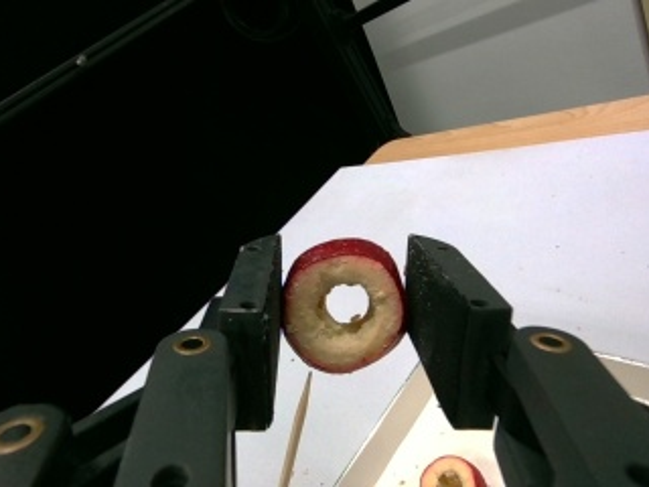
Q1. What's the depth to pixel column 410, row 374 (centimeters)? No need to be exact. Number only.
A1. 27

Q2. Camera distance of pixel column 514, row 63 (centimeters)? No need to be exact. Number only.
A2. 145

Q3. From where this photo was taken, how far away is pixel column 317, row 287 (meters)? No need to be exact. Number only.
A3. 0.09

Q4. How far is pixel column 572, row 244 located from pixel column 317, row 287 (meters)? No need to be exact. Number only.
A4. 0.27

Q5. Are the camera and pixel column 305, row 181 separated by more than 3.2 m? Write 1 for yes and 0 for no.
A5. 0

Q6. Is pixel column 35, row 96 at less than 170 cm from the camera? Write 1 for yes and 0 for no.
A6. 1

